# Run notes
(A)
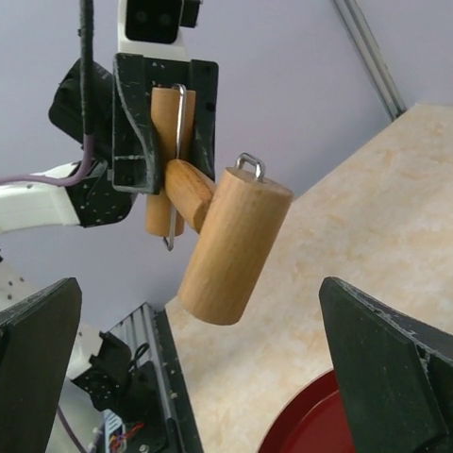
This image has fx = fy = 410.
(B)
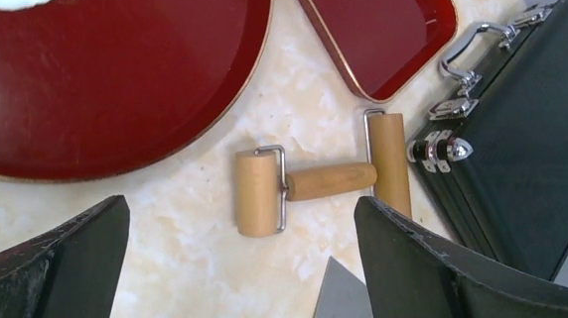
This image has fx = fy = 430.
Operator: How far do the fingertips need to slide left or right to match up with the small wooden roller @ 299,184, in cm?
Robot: 4.0 to the right
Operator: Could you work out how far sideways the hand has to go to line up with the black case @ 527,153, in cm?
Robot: 27.3 to the right
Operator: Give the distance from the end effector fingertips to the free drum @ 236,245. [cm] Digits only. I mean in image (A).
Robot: 2.4
